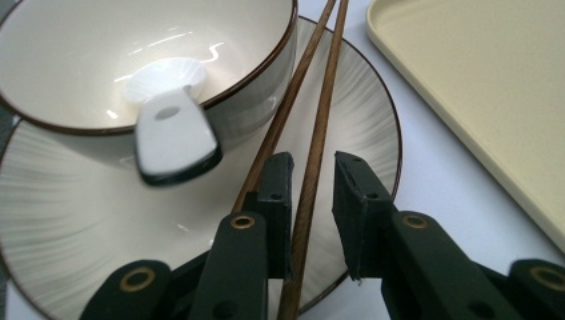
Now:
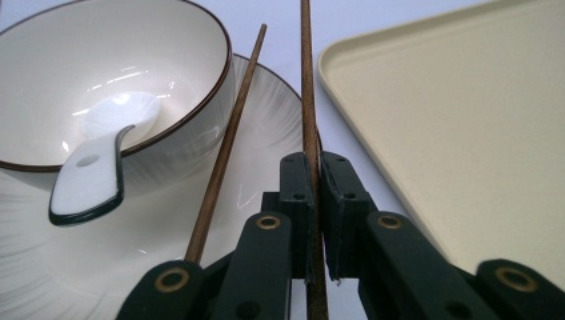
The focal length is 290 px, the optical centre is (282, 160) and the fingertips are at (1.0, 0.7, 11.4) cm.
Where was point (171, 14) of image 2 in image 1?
out of view
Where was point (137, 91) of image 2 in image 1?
[179, 56]
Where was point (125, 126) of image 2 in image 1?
[182, 86]
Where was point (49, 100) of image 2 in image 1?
[90, 64]
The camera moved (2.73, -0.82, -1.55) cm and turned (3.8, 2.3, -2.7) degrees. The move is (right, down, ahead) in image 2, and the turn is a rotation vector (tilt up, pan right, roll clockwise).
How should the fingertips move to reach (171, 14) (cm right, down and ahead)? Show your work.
Same point in image 1: out of view, so can't triangulate
Depth ≈ 16.0 cm
Right of the camera = (x − centre x) × depth / focal length = (171 − 282) × 16.0 / 290 = -6.1 cm
Down from the camera = (y − centre y) × depth / focal length = (14 − 160) × 16.0 / 290 = -8.1 cm
From the fingertips = (right, down, depth) − fingertips = (-6.1, -8.1, 16.0) − (1.0, 0.7, 11.4) = (-7.1, -8.8, 4.6) cm
Between the fingers? no
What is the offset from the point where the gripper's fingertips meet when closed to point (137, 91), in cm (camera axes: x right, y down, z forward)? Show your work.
Same point in image 1: (179, 56)
Lens distortion: small
Corrected for the turn = (179, 56) rotated by (-3.8, -2.3, 2.7) degrees = (173, 71)
Parallax in x = 173 − 137 = 36 px
Pixels from centre = 173 − 282 = -109 px
Depth = (focal length × move right − pixels from centre × move ahead) / parallax = (290 × 2.73 − (-109) × (-1.55)) / 36 = (791.7 − 168.95) / 36 = 622.75 / 36 = 17.3 cm
Right of the camera = (x − centre x) × depth / focal length = (137 − 282) × 17.3 / 290 = -8.7 cm
Down from the camera = (y − centre y) × depth / focal length = (91 − 160) × 17.3 / 290 = -4.1 cm
From the fingertips = (right, down, depth) − fingertips = (-8.7, -4.1, 17.3) − (1.0, 0.7, 11.4) = (-9.7, -4.8, 5.9) cm
Between the fingers? no
